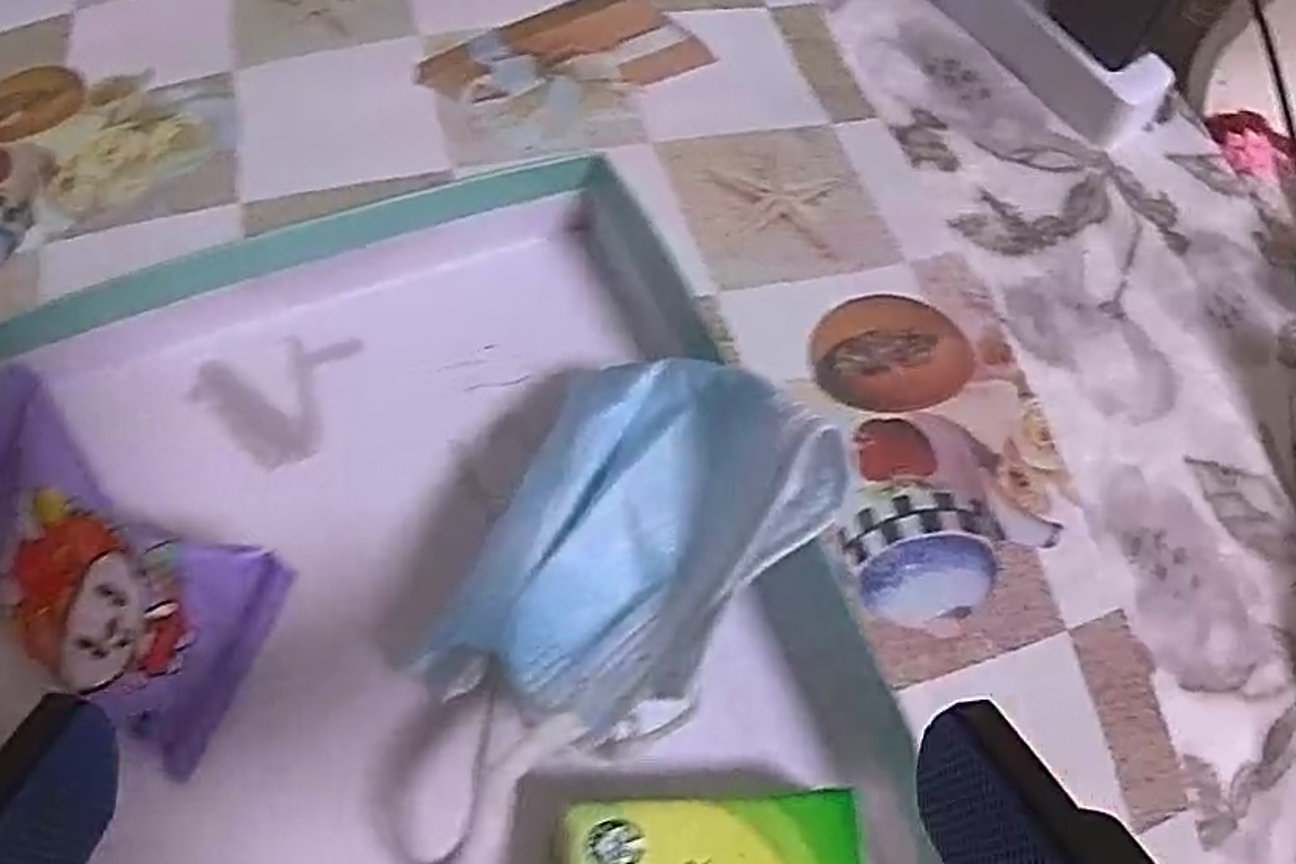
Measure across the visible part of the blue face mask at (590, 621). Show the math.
True size ≈ 5.5 cm
Endpoints: (487, 545), (696, 699)
Apparent size = √((696 - 487)² + (699 - 545)²) = 260 px
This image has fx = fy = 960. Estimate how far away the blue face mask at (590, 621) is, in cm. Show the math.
Distance from the camera = focal length × true size / apparent size = 960 × 5.5 / 260 = 20.3 cm
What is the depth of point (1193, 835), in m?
0.196
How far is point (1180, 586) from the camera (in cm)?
23.2
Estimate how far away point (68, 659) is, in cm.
19.0
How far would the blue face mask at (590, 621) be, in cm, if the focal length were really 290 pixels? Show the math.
Distance from the camera = focal length × true size / apparent size = 290 × 5.5 / 260 = 6.1 cm
